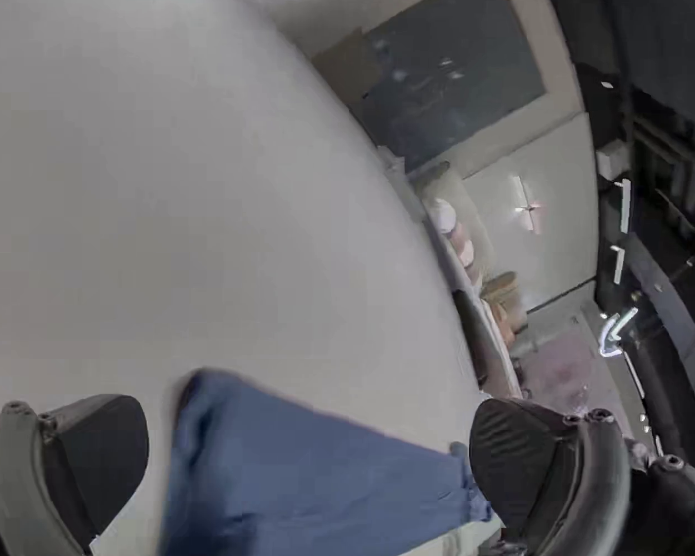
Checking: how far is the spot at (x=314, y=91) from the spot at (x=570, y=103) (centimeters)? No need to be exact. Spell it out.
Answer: three hundred forty-three centimetres
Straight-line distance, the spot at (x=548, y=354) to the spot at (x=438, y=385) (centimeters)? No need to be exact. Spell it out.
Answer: seven hundred twenty-eight centimetres
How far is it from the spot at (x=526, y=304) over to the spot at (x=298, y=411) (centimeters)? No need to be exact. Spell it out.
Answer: six hundred one centimetres
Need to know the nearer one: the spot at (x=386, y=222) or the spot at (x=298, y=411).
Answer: the spot at (x=298, y=411)
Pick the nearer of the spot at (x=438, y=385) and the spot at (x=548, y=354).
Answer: the spot at (x=438, y=385)
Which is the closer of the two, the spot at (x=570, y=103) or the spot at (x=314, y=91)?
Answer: the spot at (x=314, y=91)
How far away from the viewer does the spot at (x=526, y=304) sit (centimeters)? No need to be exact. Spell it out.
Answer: five hundred twenty-two centimetres
